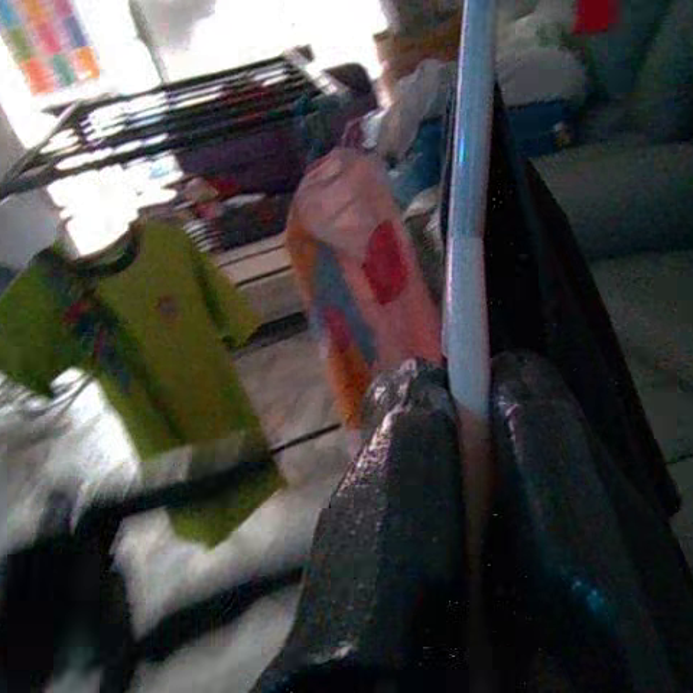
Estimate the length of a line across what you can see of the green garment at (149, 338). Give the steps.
Physical size ≈ 26.2 cm
Endpoints: (111, 404), (198, 254)
Size in the image = √((198 - 111)² + (404 - 254)²) = 173 px
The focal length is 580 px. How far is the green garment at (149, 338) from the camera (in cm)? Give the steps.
Depth = focal length × physical size / size in the image = 580 × 26.2 / 173 = 87.8 cm
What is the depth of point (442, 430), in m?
0.069
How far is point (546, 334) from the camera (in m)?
0.112
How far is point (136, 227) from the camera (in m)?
0.865
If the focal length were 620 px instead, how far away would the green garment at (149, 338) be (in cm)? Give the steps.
Depth = focal length × physical size / size in the image = 620 × 26.2 / 173 = 93.9 cm
